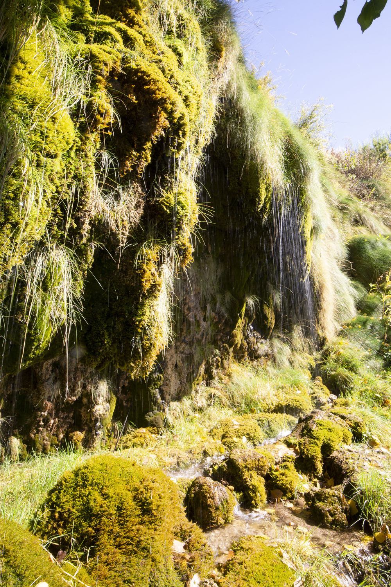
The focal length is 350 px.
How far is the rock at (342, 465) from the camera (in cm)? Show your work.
Edge pixels: (340, 449), (340, 484)
Physical size ≈ 30.0 cm
Apparent size = 484 − 449 = 35 px
Depth = focal length × physical size ÷ apparent size = 350 × 30.0 ÷ 35 = 300.0 cm
